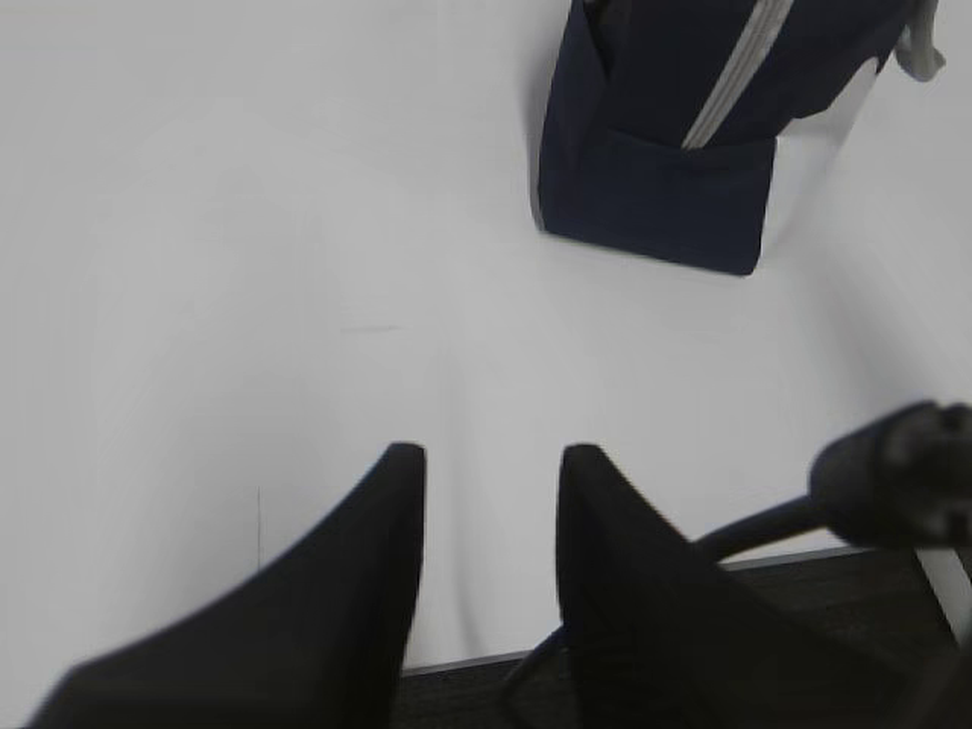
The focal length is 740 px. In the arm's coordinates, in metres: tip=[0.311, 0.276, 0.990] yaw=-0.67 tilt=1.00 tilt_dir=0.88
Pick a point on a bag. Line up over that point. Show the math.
Bag: at (700, 114)
Spot straight below the gripper: below the image
Offset right in the image ≈ 0.114 m
Offset up in the image ≈ 0.288 m
Image right, in the arm's axes = (cos(yaw), sin(yaw)) = (cos(-0.67), sin(-0.67)) = (0.784, -0.621)
Image up, in the arm's axes = (-sin(yaw), cos(yaw)) = (0.621, 0.784)
Move = offset right × image right + offset up × image up = 0.114 × (0.784, -0.621) + 0.288 × (0.621, 0.784) = (0.268, 0.155) m
New position = tip + move = (0.311, 0.276) + (0.268, 0.155) = (0.579, 0.431) m
Distance to move = √(0.268² + 0.155²) = 0.310 m
Lined up already (within 0.02 m)? 0.310 ≥ 0.02, so no
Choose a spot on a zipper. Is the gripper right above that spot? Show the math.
Zipper: at (751, 38)
Spot straight below the gripper: below the image
Offset right in the image ≈ 0.125 m
Offset up in the image ≈ 0.282 m
Image right, in the arm's axes = (cos(yaw), sin(yaw)) = (cos(-0.67), sin(-0.67)) = (0.784, -0.621)
Image up, in the arm's axes = (-sin(yaw), cos(yaw)) = (0.621, 0.784)
Move = offset right × image right + offset up × image up = 0.125 × (0.784, -0.621) + 0.282 × (0.621, 0.784) = (0.273, 0.143) m
New position = tip + move = (0.311, 0.276) + (0.273, 0.143) = (0.584, 0.419) m
Distance to move = √(0.273² + 0.143²) = 0.308 m
Lined up (within 0.02 m)? 0.308 ≥ 0.02, so no
